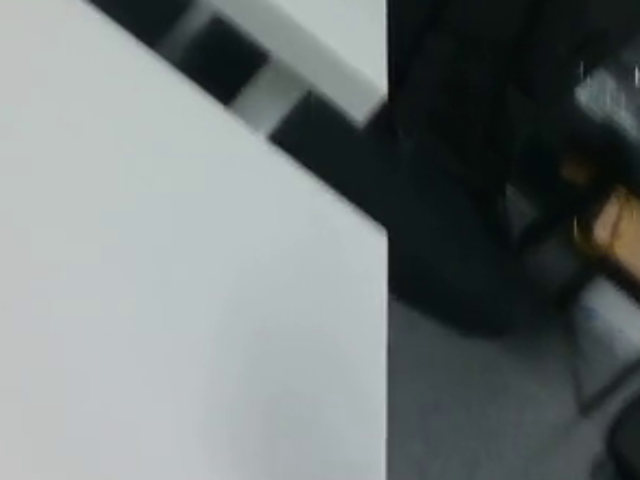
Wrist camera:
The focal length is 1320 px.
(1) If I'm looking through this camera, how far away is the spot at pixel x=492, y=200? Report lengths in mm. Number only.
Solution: 1261
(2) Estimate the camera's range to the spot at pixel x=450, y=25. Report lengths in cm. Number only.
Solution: 117.4
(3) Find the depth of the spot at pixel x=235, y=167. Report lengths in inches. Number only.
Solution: 21.4
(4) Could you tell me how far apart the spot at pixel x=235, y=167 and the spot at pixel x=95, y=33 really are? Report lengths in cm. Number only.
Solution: 7.9
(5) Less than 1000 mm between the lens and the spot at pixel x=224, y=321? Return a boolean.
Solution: true
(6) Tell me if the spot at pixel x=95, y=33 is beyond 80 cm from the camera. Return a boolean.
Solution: false
